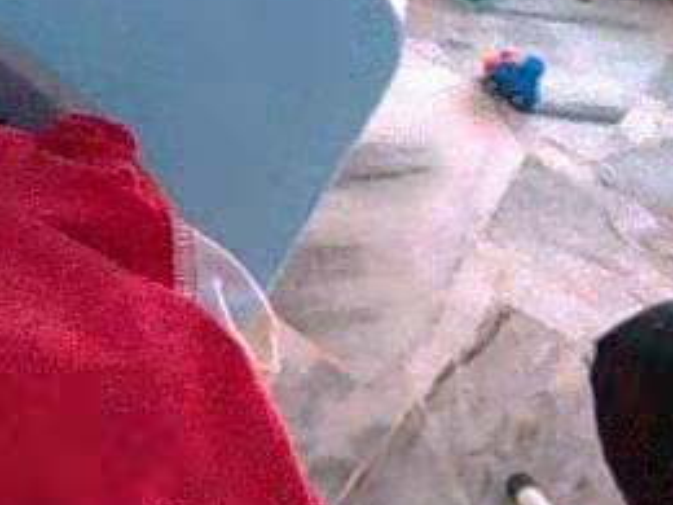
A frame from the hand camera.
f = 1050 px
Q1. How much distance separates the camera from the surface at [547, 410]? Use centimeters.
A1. From the lens, the surface at [547, 410] is about 111.2 centimetres away.

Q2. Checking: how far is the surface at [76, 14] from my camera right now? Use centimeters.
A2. The distance from the camera to the surface at [76, 14] is 37.2 centimetres.

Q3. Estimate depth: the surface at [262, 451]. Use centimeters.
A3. The surface at [262, 451] sits 20.6 centimetres from the camera.

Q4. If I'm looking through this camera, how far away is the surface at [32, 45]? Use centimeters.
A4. From where the picture was taken, the surface at [32, 45] is about 37.6 centimetres away.

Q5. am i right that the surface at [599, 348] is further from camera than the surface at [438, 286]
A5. nope

